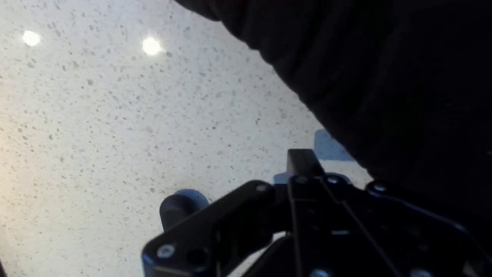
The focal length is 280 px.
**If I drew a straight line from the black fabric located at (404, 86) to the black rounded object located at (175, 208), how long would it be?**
About 16.9 centimeters.

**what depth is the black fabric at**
About 12.7 centimeters.

